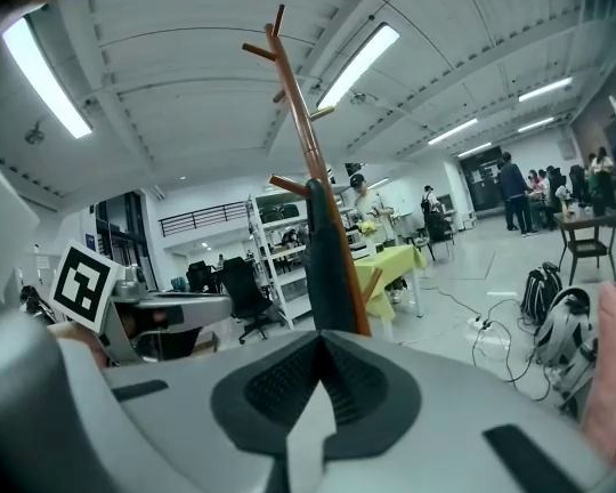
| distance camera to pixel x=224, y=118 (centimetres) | 175.4 |
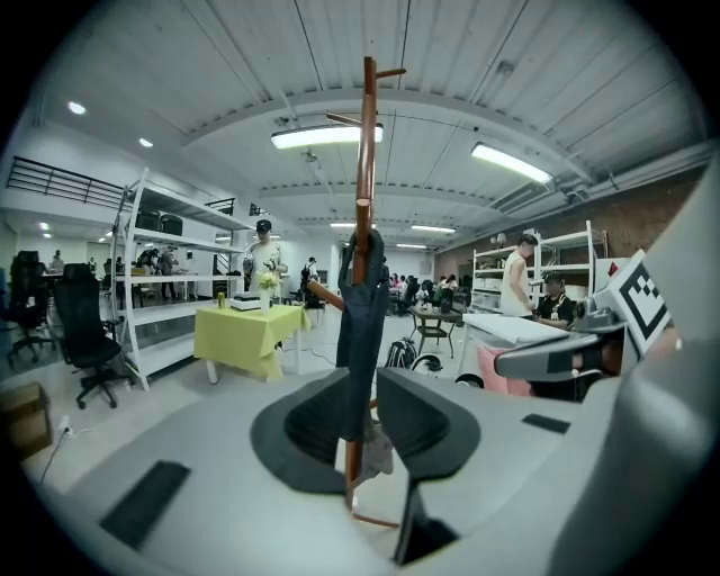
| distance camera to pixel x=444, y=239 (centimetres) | 455.8 |
